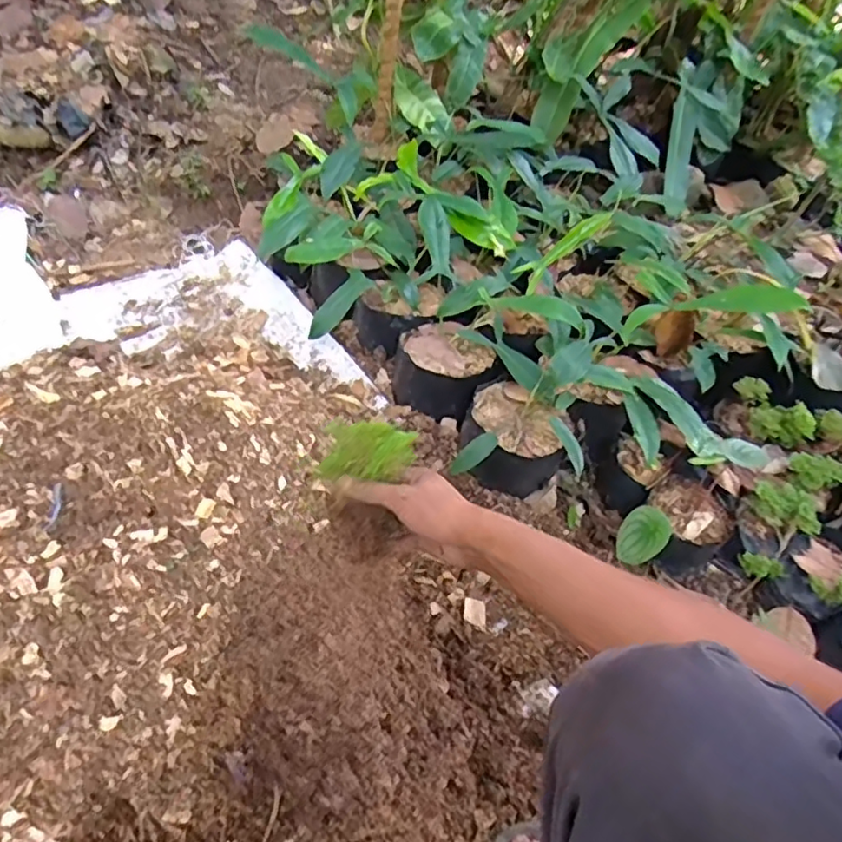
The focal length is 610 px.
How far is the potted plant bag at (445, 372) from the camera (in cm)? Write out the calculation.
Edge pixels: (392, 372), (499, 372)
Physical size ≈ 17.6 cm
Size in the image = 499 − 392 = 107 px
Distance from the camera = focal length × physical size ÷ size in the image = 610 × 17.6 ÷ 107 = 100.3 cm
